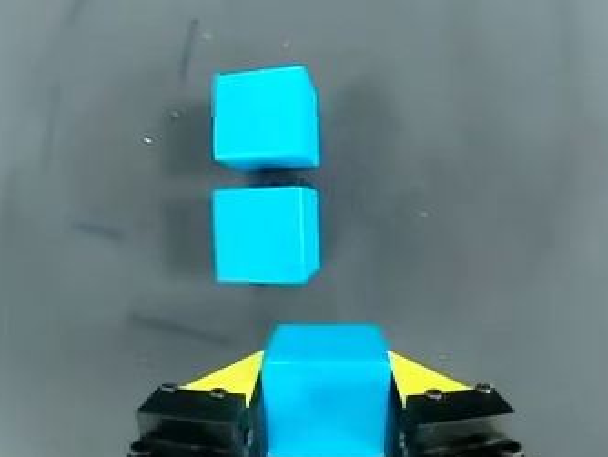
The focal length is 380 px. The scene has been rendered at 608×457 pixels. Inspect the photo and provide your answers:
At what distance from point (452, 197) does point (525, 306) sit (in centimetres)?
5.5

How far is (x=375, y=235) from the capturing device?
14.3cm

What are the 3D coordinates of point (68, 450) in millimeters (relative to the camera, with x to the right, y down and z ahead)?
(-154, 144, 182)

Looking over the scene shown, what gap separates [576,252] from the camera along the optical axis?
5.08 inches

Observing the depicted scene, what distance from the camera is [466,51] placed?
0.435 ft

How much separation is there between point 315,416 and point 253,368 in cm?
2.0

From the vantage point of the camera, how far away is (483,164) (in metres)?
0.135

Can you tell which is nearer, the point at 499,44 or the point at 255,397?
the point at 255,397

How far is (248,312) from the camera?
0.154 meters

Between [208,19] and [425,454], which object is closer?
[425,454]

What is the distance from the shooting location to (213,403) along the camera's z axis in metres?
0.075

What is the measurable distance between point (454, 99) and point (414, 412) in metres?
0.115

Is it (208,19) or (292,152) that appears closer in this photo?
(292,152)

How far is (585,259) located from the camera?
12.8 centimetres

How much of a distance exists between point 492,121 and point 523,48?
1.49 inches

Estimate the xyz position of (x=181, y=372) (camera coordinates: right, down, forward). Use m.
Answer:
(-0.057, 0.066, 0.161)

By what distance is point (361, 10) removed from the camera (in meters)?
0.139

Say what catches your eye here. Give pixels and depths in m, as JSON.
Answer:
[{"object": "blue cube", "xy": [324, 405], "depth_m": 0.087}]
